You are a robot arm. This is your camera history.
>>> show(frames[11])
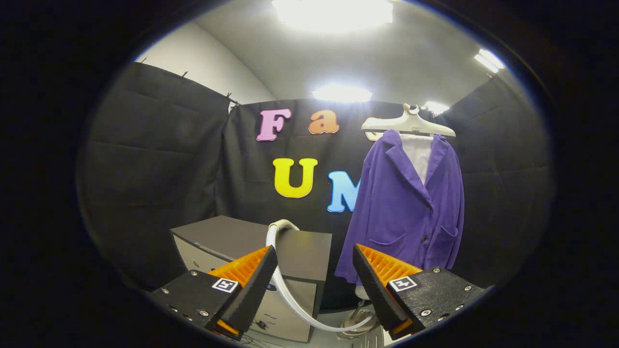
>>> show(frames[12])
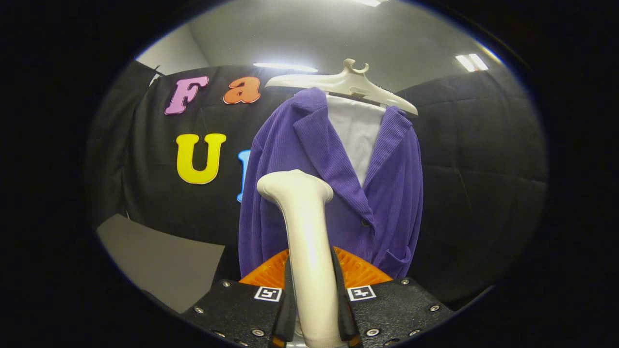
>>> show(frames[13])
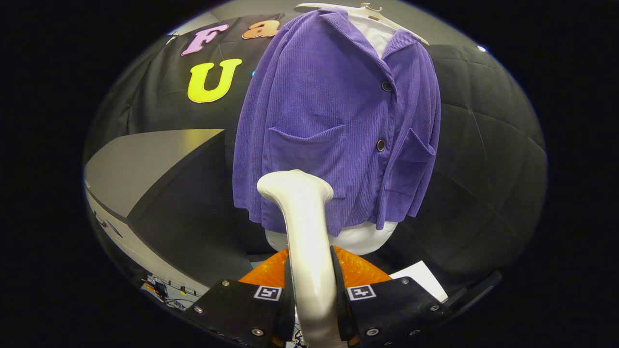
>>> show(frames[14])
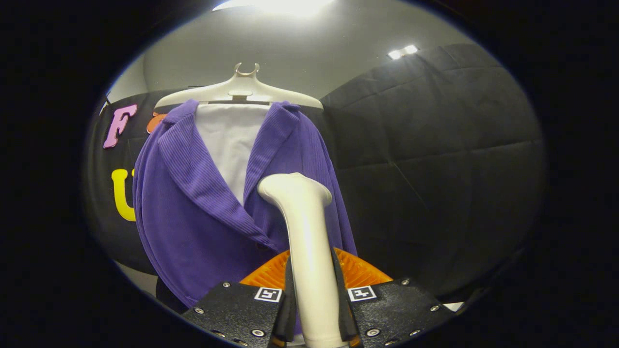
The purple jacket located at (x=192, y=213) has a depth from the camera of 162 mm.
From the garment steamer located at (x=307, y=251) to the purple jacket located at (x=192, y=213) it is 163 mm.
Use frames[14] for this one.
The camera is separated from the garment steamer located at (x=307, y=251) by 104 mm.
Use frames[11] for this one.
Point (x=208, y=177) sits 1017 mm from the camera.
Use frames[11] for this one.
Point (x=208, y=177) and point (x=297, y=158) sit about 696 mm from each other.
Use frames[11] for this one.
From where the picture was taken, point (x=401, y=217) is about 418 mm away.
